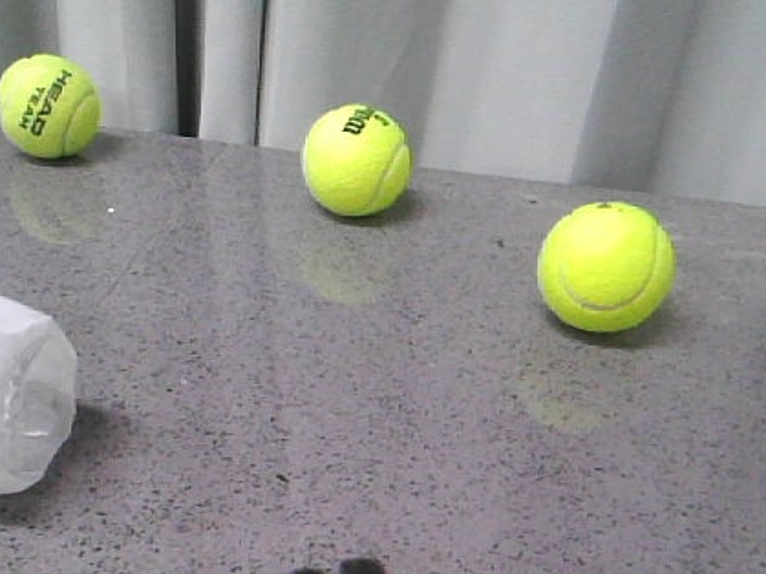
The real width of the Wilson tennis ball at [606, 265] is roughly 6.6cm.
